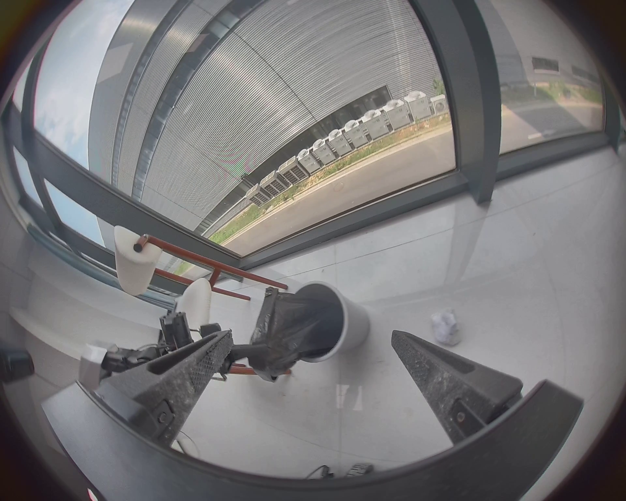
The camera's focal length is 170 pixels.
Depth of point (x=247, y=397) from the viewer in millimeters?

Roughly 734 mm.

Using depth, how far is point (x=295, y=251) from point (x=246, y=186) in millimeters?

Roughly 451 mm.

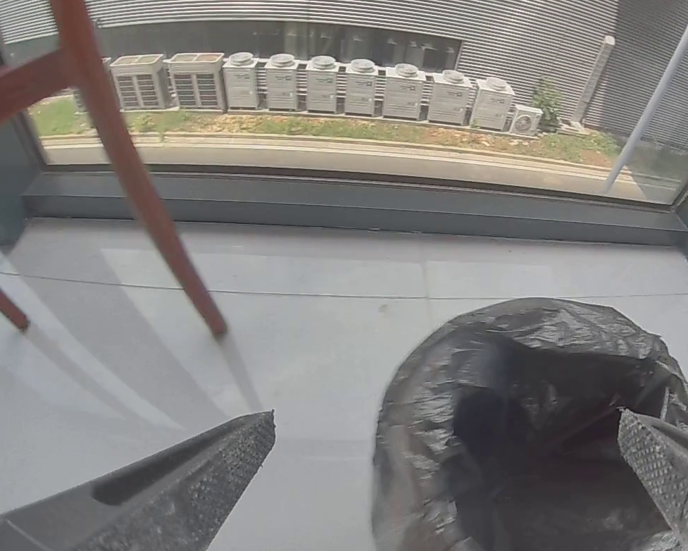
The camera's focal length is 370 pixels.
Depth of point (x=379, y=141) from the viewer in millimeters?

Roughly 588 mm.

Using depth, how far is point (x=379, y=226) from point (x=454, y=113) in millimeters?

Roughly 230 mm.

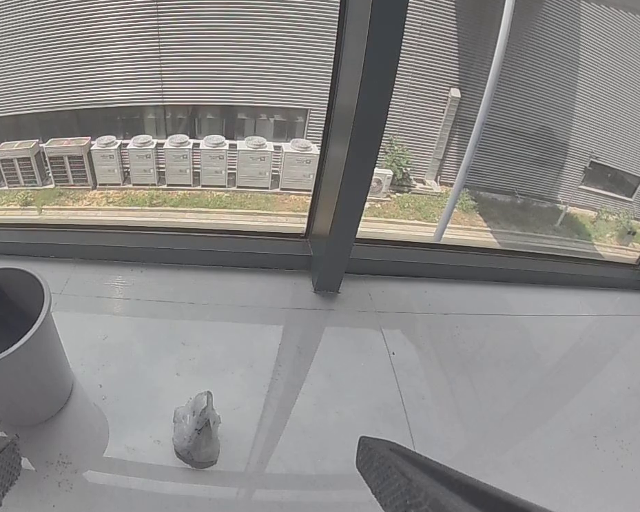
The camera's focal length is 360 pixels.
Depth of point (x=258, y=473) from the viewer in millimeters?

Roughly 544 mm.

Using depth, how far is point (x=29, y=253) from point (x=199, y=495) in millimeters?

Roughly 795 mm.

